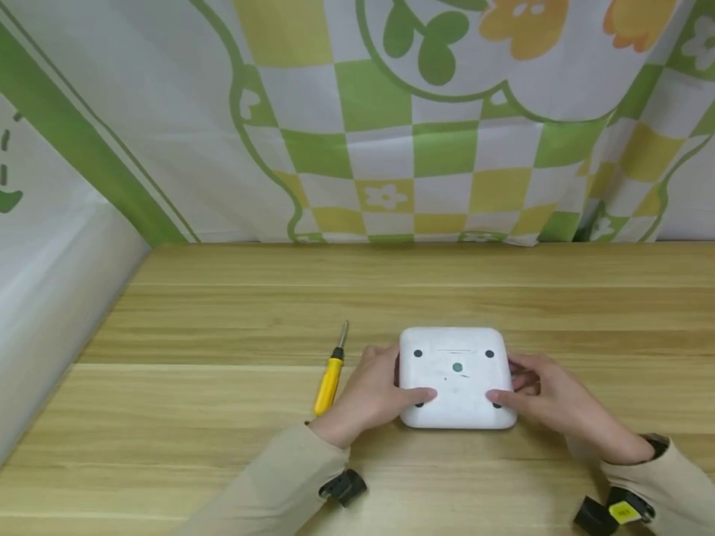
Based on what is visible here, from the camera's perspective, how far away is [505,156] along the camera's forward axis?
1.357 ft

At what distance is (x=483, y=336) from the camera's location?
43.4 centimetres

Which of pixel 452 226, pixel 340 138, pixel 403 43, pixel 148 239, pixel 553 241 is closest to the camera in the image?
pixel 403 43

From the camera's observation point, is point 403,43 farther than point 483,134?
No

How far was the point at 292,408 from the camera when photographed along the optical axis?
42.8cm

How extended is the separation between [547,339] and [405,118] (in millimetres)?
348

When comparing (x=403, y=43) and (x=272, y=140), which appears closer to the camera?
(x=403, y=43)

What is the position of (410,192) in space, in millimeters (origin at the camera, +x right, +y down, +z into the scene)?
(68, -106, 456)

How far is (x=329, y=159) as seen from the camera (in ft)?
1.39

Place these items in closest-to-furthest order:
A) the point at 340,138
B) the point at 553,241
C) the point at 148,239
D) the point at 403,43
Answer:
the point at 403,43
the point at 340,138
the point at 553,241
the point at 148,239

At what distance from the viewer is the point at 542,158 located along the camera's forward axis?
0.41 m

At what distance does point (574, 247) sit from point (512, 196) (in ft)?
0.67

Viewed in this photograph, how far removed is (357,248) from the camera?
614mm

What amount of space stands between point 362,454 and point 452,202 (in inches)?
13.70

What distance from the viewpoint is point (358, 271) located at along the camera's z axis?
57.1 centimetres

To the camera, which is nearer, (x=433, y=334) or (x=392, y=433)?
(x=392, y=433)

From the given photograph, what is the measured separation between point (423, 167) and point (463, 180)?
0.06 m

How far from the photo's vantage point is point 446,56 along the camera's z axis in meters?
0.34

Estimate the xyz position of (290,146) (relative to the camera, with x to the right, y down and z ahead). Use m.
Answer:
(-0.073, -0.151, 0.418)

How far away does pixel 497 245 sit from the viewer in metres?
0.59

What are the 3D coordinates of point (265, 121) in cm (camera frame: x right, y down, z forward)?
(-9.6, -17.2, 39.6)

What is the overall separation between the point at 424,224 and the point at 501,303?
167 millimetres

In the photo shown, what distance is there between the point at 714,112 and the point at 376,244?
46.7cm
